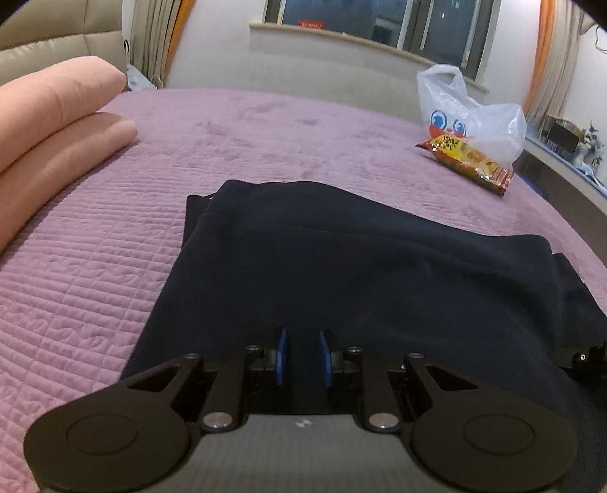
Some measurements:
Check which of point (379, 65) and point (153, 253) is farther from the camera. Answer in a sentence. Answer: Point (379, 65) lies farther out.
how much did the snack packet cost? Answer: Can't tell from the photo.
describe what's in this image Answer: A two-fingered gripper is in front of a dark garment laid on a bed, with folded pink bedding to the left and a plastic bag and a snack packet near the back right, below a window.
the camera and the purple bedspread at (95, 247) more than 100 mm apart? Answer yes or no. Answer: yes
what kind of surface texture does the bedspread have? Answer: It has a quilted texture with stitched lines and raised puffy sections.
